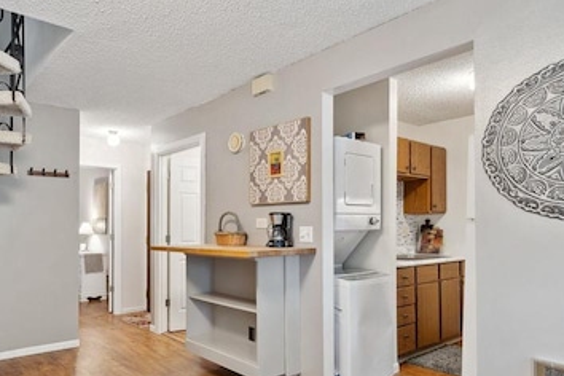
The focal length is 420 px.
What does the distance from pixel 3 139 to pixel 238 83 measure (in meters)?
1.84

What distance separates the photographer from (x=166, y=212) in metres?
4.55

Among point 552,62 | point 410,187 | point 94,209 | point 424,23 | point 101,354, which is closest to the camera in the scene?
point 552,62

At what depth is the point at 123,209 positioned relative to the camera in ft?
17.7

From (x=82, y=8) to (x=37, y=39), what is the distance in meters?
1.14

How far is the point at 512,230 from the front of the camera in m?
2.15

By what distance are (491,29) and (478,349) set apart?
1.52 m

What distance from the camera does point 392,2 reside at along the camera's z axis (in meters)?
2.49

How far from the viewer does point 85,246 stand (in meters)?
6.67

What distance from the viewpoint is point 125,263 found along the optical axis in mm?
5380

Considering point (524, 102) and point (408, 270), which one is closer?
point (524, 102)

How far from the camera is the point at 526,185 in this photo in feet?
6.93

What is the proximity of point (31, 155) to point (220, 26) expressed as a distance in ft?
7.31

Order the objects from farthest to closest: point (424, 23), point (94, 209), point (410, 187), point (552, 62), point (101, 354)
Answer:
point (94, 209) > point (410, 187) > point (101, 354) > point (424, 23) > point (552, 62)

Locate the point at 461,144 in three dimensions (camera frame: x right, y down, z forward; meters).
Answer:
(1.91, -0.44, 5.24)

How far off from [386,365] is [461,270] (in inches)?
75.1

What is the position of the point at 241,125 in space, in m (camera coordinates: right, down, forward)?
(-0.36, -0.51, 3.57)

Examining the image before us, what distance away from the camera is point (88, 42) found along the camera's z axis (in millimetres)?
2601

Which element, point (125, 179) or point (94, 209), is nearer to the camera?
point (125, 179)

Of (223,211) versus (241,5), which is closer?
(241,5)

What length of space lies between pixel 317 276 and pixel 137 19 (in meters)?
1.96

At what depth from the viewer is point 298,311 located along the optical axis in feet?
9.86

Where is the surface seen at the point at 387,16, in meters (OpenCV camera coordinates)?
(0.55, -0.93, 2.64)
